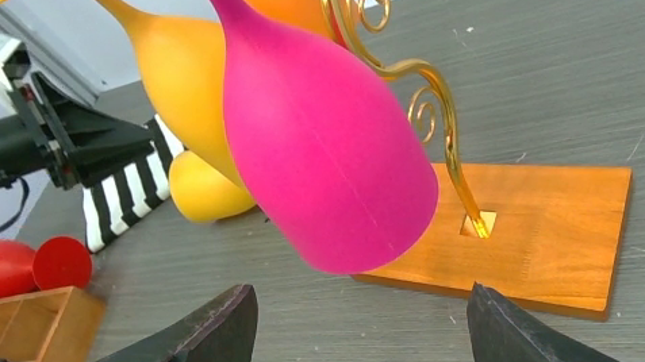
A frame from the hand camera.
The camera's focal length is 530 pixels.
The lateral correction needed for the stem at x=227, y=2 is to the left.
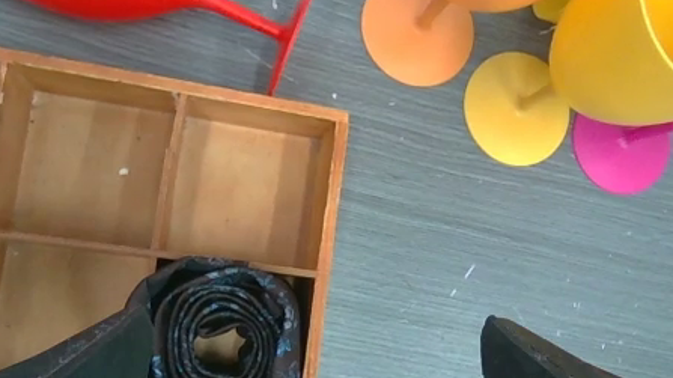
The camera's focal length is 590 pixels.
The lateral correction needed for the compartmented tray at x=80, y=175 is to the left.
